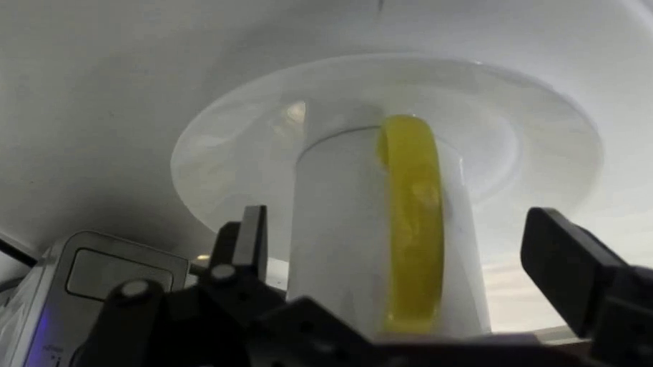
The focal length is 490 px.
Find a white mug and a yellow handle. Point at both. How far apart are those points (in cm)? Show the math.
White mug: at (385, 255), depth ≈ 17.0 cm
Yellow handle: at (407, 150), depth ≈ 16.3 cm
Offset across the image ≈ 3.7 cm
Depth offset = 17.0 - 16.3 = 0.7 cm
Distance = sqrt(offset across the image^2 + depth offset^2) = sqrt(3.7^2 + 0.7^2) = 3.8 cm
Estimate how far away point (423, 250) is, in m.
0.152
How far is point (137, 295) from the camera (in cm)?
10.8
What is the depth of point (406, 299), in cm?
15.3
